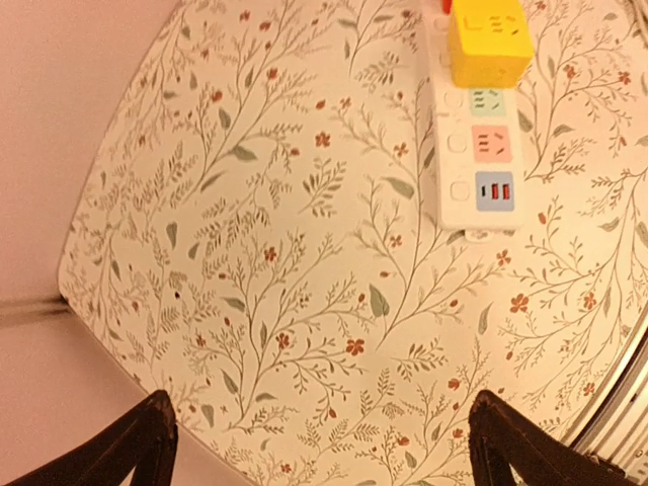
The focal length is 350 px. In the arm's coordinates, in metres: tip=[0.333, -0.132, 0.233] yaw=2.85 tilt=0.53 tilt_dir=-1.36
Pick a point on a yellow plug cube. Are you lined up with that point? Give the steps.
Yellow plug cube: at (489, 37)
Going straight down, the gripper lands at: (389, 300)
Error right in the image ≈ 0.091 m
Error up in the image ≈ 0.208 m
Image right, in the arm's axes = (cos(yaw), sin(yaw)) = (cos(2.85), sin(2.85)) = (-0.958, 0.287)
Image up, in the arm's axes = (-sin(yaw), cos(yaw)) = (-0.287, -0.958)
Move = error right × image right + error up × image up = 0.091 × (-0.958, 0.287) + 0.208 × (-0.287, -0.958) = (-0.147, -0.173) m
Target = tip + move = (0.333, -0.132) + (-0.147, -0.173) = (0.186, -0.305) m
Length of the move = √((-0.147)² + (-0.173)²) = 0.227 m
Lined up (within 0.02 m)? 0.227 ≥ 0.02, so no
